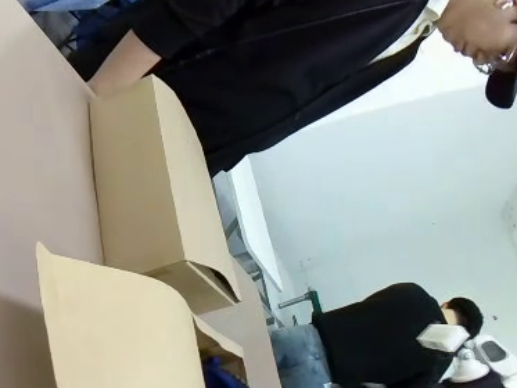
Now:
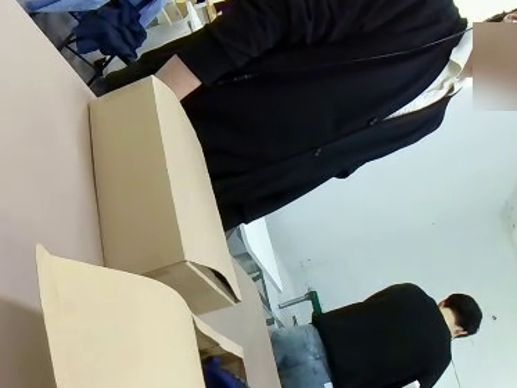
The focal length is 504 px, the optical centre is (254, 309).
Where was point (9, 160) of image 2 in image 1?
[9, 158]
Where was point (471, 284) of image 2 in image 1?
[473, 286]
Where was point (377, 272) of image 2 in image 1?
[377, 272]
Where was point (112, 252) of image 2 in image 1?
[112, 251]
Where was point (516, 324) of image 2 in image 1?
[516, 325]
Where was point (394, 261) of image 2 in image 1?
[394, 260]
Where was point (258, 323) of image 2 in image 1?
[258, 323]
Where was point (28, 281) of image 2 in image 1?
[29, 280]
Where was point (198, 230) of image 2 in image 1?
[199, 230]
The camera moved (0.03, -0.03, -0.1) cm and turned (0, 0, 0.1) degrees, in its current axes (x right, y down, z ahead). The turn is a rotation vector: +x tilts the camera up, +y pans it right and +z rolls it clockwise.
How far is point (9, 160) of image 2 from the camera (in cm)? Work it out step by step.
Same point in image 1: (9, 158)
Lens distortion: too large to triangulate
Depth by eye: about 36.0 cm
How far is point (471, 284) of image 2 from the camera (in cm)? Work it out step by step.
Same point in image 1: (473, 286)
Lens distortion: too large to triangulate
Depth by eye: about 391.5 cm
